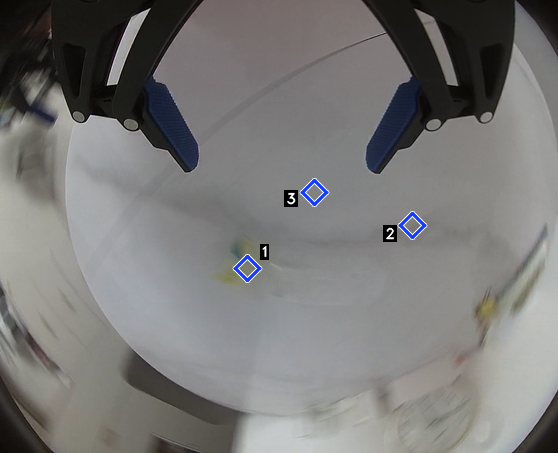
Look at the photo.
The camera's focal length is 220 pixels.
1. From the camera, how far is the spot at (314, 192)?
around 22.8 cm
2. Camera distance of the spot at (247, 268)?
around 27.6 cm
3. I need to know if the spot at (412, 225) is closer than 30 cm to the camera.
yes
